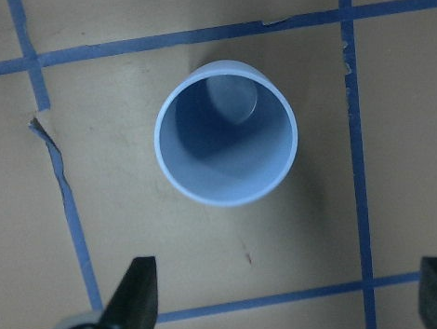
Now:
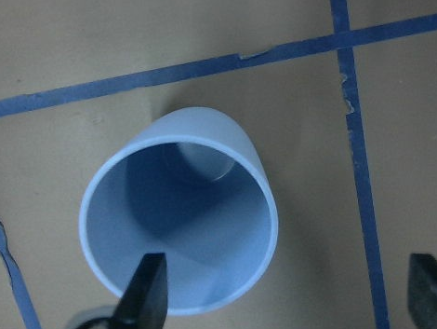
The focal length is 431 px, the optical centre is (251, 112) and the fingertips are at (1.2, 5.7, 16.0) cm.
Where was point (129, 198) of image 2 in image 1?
[178, 128]
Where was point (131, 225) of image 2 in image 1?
[179, 146]
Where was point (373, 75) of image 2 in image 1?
[367, 43]
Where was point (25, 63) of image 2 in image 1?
[89, 20]
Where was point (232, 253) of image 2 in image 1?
[255, 169]
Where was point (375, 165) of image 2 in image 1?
[365, 117]
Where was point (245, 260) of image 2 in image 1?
[265, 174]
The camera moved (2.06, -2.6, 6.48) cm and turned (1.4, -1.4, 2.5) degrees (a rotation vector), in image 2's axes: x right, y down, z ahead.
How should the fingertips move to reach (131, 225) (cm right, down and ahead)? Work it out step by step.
Same point in image 1: (179, 146)
Lens distortion: small
With the camera's turn undone = (179, 146) rotated by (-1.4, 1.4, -2.5) degrees = (191, 159)
Disparity in y = 159 − 225 = -66 px
Pixels from centre = 159 − 112 = 47 px
Depth = (focal length × move down − pixels from centre × move ahead) / disparity = (431 × (-2.6) − 47 × 6.48) / (-66) = (-1120.6 − 304.56) / (-66) = -1425.16 / (-66) = 21.6 cm
Right of the camera = (x − centre x) × depth / focal length = (131 − 251) × 21.6 / 431 = -6.0 cm
Down from the camera = (y − centre y) × depth / focal length = (225 − 112) × 21.6 / 431 = 5.7 cm
Offset = (right, down, depth) − fingertips = (-6.0, 5.7, 21.6) − (1.2, 5.7, 16.0) = (-7.2, 0.0, 5.6) cm
Would closing now pinch that exact spot? no
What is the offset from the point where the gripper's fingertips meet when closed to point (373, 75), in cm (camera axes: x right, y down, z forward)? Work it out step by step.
Same point in image 1: (367, 43)
Lens distortion: small
With the camera's turn undone = (367, 43) rotated by (-1.4, 1.4, -2.5) degrees = (375, 48)
Disparity in y = 48 − 75 = -27 px
Pixels from centre = 48 − 112 = -64 px
Depth = (focal length × move down − pixels from centre × move ahead) / disparity = (431 × (-2.6) − (-64) × 6.48) / (-27) = (-1120.6 − (-414.72)) / (-27) = -705.88 / (-27) = 26.1 cm
Right of the camera = (x − centre x) × depth / focal length = (373 − 251) × 26.1 / 431 = 7.4 cm
Down from the camera = (y − centre y) × depth / focal length = (75 − 112) × 26.1 / 431 = -2.2 cm
Offset = (right, down, depth) − fingertips = (7.4, -2.2, 26.1) − (1.2, 5.7, 16.0) = (6.2, -7.9, 10.1) cm
Would closing now pinch that exact spot? no
